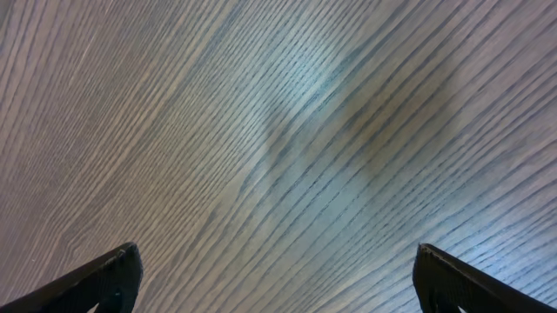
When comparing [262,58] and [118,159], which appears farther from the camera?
[118,159]

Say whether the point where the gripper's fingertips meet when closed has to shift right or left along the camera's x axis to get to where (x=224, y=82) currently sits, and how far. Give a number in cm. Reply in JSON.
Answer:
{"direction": "left", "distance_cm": 3.9}

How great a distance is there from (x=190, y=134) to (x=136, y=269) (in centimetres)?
15.2

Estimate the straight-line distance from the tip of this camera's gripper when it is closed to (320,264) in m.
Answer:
0.150

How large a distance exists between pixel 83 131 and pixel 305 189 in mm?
208

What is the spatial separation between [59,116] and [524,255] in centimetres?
39.2

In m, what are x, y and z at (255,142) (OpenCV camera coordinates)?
(-0.016, -0.010, 0.220)

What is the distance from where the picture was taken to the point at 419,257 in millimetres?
92

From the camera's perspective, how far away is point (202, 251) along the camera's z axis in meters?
0.254

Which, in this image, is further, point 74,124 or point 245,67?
point 74,124

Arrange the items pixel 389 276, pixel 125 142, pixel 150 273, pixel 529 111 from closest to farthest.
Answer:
pixel 529 111, pixel 389 276, pixel 125 142, pixel 150 273

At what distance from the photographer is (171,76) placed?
0.225m

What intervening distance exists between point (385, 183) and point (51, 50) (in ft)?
0.991

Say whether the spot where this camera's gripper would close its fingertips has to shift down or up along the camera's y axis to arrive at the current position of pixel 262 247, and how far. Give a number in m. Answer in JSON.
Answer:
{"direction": "down", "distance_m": 0.043}

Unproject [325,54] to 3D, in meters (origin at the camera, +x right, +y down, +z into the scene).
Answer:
(0.034, -0.070, 0.194)

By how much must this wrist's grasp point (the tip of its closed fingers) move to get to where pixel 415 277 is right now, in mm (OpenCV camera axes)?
(47, 6, -1)

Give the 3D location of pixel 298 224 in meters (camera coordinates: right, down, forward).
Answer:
(0.018, 0.056, 0.227)

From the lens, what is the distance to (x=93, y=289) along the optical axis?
7.1cm

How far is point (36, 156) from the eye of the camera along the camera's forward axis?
0.910 ft

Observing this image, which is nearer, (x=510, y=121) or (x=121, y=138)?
(x=510, y=121)

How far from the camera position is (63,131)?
263mm

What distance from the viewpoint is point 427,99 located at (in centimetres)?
18.5

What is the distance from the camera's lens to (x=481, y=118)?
180mm

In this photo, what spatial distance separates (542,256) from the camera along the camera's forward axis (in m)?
0.189

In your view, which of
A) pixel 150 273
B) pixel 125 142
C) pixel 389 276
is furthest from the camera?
pixel 150 273

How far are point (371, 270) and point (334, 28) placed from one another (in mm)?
183

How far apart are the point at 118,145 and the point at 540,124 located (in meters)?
0.314
